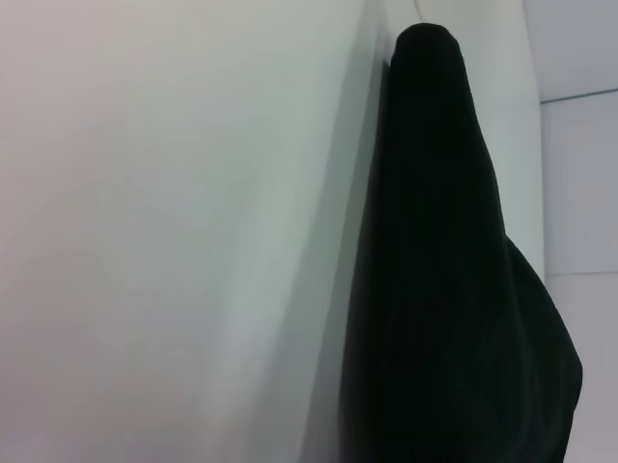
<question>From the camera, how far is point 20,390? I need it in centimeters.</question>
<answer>10.7 cm</answer>
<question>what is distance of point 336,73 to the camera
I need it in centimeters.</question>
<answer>25.0 cm</answer>
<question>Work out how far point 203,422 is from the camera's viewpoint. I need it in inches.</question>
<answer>6.0 in</answer>
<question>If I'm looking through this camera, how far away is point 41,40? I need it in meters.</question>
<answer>0.117 m</answer>
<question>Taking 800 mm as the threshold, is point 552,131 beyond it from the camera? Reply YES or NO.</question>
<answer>YES</answer>
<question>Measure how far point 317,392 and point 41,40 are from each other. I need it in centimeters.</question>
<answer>14.3 cm</answer>
